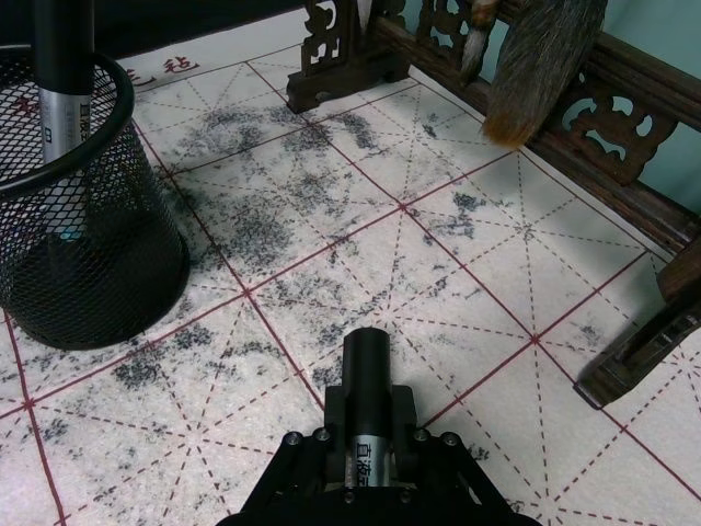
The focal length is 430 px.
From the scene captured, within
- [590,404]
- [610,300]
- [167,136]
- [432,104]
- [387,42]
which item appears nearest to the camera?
[590,404]

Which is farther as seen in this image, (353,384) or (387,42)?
(387,42)

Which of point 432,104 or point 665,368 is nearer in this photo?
point 665,368

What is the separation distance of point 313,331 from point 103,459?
99mm

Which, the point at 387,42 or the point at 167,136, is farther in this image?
the point at 167,136

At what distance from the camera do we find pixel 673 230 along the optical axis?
0.569ft

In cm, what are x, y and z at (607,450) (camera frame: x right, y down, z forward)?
(10.7, 7.8, 17.6)

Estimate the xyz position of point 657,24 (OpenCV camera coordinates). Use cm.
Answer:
(17.5, -13.5, 24.2)

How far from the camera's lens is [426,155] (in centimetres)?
28.4

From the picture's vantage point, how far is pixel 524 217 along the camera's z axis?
0.829 ft

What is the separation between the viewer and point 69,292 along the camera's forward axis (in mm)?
167

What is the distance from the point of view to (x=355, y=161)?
27.8cm

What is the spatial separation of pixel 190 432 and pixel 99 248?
0.268 ft

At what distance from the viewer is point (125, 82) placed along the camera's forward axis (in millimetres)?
155

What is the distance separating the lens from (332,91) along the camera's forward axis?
312 millimetres

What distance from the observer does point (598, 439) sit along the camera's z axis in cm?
17.9

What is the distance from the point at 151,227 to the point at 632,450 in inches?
8.71

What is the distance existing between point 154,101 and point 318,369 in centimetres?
23.8

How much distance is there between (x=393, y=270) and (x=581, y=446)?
0.114 metres

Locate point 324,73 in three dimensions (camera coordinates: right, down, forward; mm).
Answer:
(-16, -132, 299)

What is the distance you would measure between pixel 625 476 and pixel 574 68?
0.162 meters

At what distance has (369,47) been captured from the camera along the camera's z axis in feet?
0.981

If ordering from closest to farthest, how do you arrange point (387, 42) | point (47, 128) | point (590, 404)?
1. point (47, 128)
2. point (590, 404)
3. point (387, 42)
